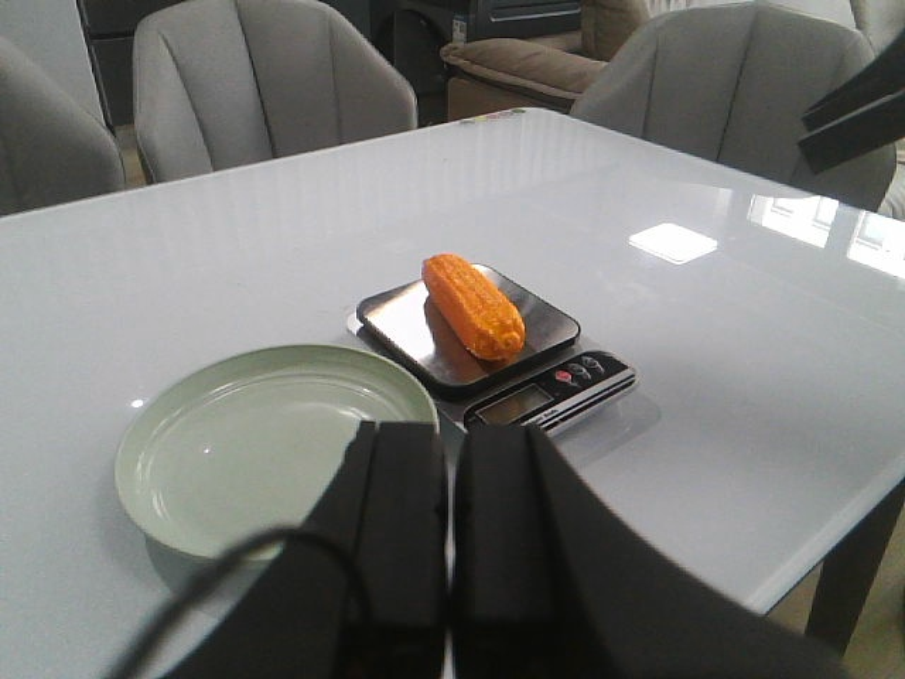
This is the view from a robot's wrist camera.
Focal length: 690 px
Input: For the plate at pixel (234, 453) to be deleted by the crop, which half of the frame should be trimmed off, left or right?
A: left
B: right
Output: A
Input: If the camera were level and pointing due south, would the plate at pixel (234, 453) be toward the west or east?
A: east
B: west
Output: A
